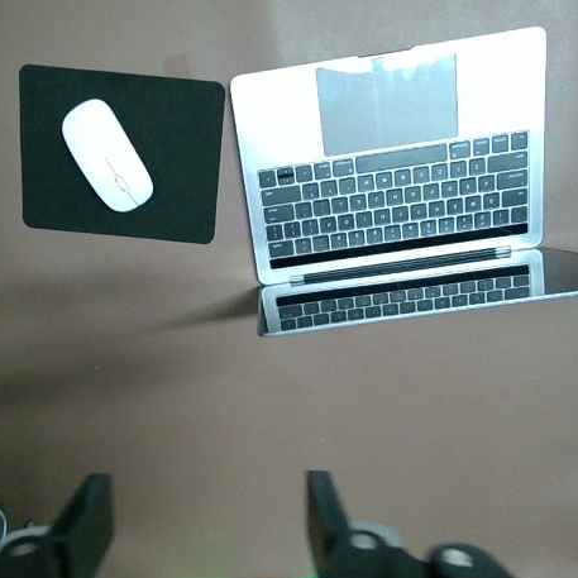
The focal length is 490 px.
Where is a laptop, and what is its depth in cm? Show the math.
Location: (392, 165)
Opposite edges: (248, 205), (543, 160)
Apparent size = sqrt((543 - 248)^2 + (205 - 160)^2) = 298 px
Actual size ≈ 30.1 cm
Depth = focal length * actual size / apparent size = 490 * 30.1 / 298 = 49.5 cm
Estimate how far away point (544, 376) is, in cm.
56.0
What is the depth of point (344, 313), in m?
0.404
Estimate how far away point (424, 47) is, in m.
0.466
